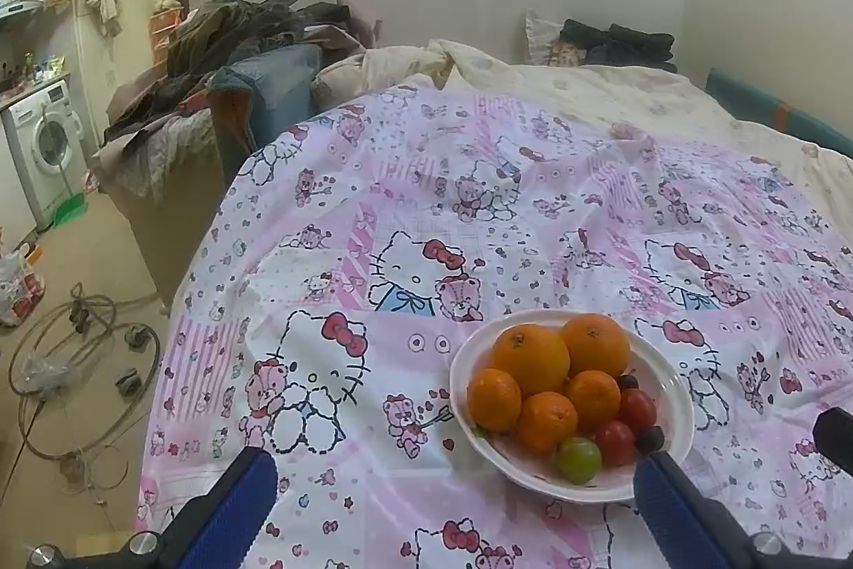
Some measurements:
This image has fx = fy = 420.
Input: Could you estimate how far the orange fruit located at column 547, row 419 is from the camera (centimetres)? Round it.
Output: 28 centimetres.
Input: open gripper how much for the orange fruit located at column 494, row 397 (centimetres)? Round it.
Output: 4 centimetres.
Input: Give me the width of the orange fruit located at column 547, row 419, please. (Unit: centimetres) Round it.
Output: 4 centimetres.
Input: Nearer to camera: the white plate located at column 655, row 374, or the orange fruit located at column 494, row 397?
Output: The orange fruit.
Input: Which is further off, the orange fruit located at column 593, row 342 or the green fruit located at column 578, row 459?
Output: The orange fruit.
